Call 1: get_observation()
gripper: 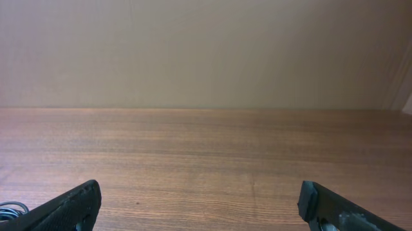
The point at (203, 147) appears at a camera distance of 0.45 m.
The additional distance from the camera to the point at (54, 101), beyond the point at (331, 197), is 0.59 m.
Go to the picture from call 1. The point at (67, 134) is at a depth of 0.51 m.
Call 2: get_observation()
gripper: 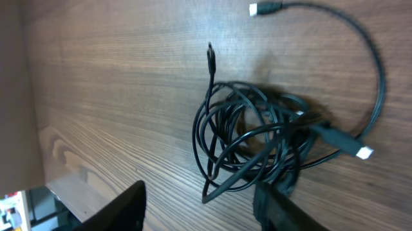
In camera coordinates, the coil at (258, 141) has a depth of 0.21 m.
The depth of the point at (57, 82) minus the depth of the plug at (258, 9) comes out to 0.32 m.
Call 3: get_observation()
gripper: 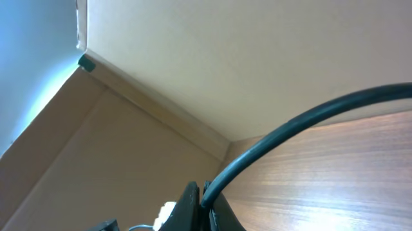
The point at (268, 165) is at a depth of 0.72 m.
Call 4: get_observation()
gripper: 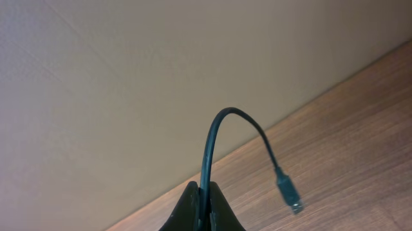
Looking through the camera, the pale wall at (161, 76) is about 0.46 m away.
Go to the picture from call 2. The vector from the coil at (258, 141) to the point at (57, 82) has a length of 0.51 m.
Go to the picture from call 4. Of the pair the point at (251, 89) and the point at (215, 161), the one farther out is the point at (215, 161).
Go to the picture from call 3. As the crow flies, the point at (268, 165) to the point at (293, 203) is 0.18 m.
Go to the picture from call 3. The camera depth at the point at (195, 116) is 0.96 m.
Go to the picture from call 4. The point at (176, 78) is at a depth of 0.47 m.
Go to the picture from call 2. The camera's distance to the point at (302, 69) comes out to 0.17 m.
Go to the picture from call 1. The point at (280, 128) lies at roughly 0.52 m from the camera.
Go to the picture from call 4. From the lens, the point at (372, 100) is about 0.50 m away.
